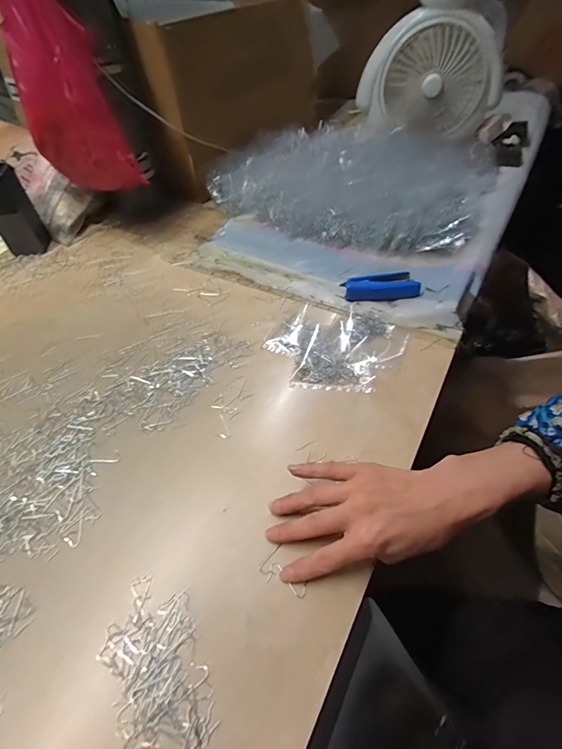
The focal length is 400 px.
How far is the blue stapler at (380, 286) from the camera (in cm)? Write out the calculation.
Endpoints: (344, 293), (421, 285)
True size ≈ 10.7 cm
Size in the image = √((421 - 344)² + (293 - 285)²) = 77 px
Distance = focal length × true size / size in the image = 400 × 10.7 / 77 = 55.6 cm
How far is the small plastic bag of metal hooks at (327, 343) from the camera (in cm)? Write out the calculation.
Endpoints: (269, 335), (403, 354)
True size ≈ 16.9 cm
Size in the image = √((403 - 269)² + (354 - 335)²) = 135 px
Distance = focal length × true size / size in the image = 400 × 16.9 / 135 = 50.1 cm
